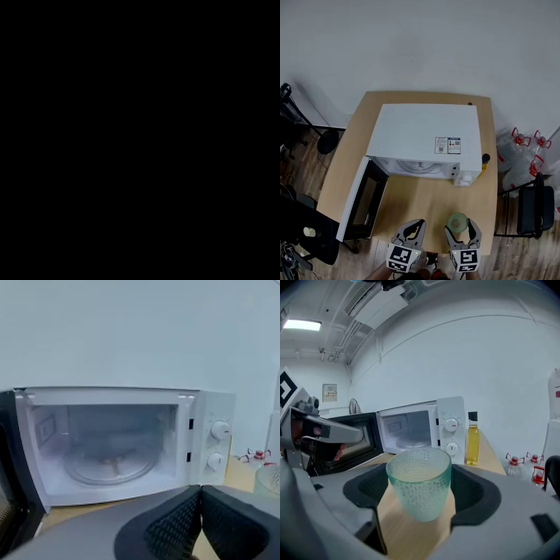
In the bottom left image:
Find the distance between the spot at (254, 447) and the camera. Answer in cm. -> 107.5 centimeters
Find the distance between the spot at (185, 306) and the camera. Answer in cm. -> 77.4 centimeters
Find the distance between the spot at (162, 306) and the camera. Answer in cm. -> 77.3 centimeters
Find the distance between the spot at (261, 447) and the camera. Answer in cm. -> 108.5 centimeters
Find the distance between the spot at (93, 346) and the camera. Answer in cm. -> 81.4 centimeters
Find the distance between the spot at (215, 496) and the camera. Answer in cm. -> 8.0 centimeters
